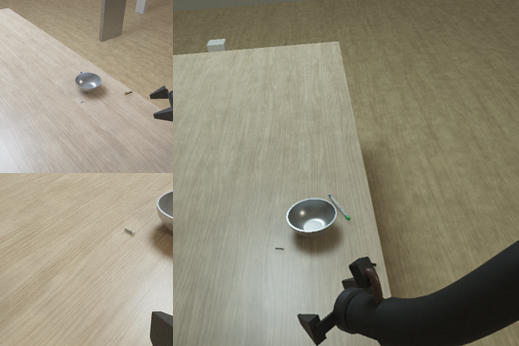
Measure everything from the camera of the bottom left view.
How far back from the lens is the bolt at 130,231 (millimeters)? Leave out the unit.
390
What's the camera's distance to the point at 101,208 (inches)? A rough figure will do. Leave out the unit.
19
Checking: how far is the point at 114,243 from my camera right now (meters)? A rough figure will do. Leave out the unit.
0.37
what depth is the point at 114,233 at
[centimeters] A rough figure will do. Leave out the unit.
40
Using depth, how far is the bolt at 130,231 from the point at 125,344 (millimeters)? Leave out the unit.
210
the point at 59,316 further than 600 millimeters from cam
no
